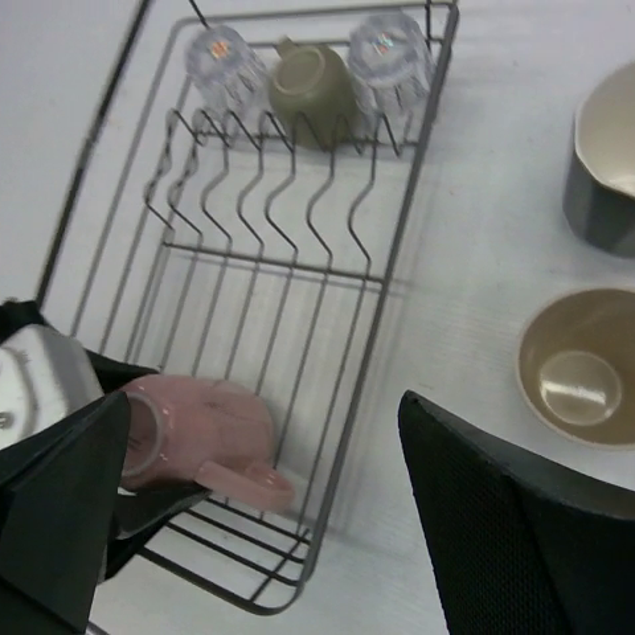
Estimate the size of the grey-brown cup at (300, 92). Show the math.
True span: about 6.8 cm
Edge pixels: (268, 86), (356, 104)
Span in pixels = sqrt((356 - 268)^2 + (104 - 86)^2) = 90 px
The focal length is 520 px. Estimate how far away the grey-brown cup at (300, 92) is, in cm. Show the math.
Distance = focal length * true span / span in pixels = 520 * 6.8 / 90 = 39.3 cm
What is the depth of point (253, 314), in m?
0.437
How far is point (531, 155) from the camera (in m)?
0.373
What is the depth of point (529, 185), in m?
0.369
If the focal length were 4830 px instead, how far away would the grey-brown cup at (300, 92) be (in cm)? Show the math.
Distance = focal length * true span / span in pixels = 4830 * 6.8 / 90 = 364.9 cm
